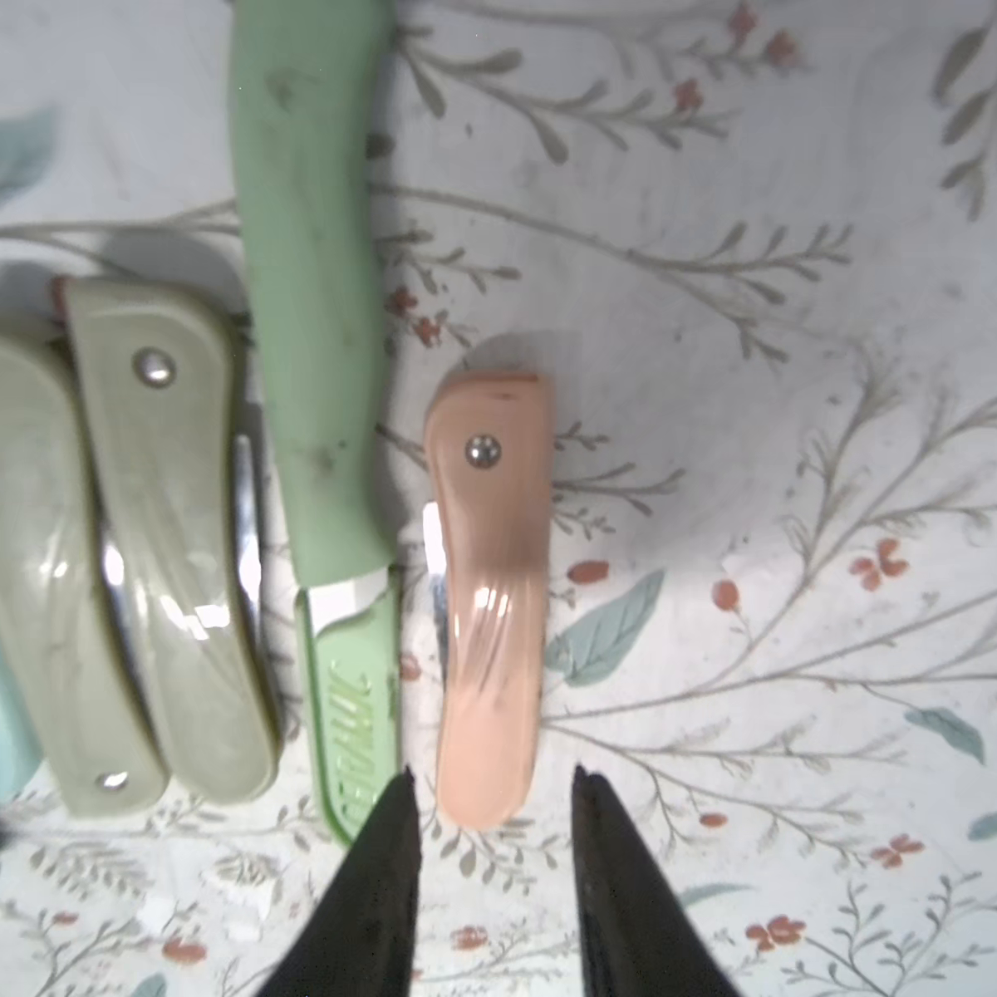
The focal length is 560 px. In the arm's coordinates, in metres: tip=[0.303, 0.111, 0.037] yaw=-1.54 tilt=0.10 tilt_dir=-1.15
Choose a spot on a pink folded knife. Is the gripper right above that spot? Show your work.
Pink folded knife: pixel (491, 587)
Going straight down, the gripper lands at: (502, 714)
Error right in the picture ≈ -0.002 m
Error up in the picture ≈ 0.028 m
Picture right, in the arm's axes = (cos(yaw), sin(yaw)) = (cos(-1.54), sin(-1.54)) = (0.031, -1.000)
Picture up, in the arm's axes = (-sin(yaw), cos(yaw)) = (1.000, 0.031)
Move = error right × picture right + error up × picture up = -0.002 × (0.031, -1.000) + 0.028 × (1.000, 0.031) = (0.028, 0.003) m
New position = tip + move = (0.303, 0.111) + (0.028, 0.003) = (0.331, 0.114) m
Length of the move = √(0.028² + 0.003²) = 0.028 m
Lined up (within 0.02 m)? 0.028 ≥ 0.02, so no
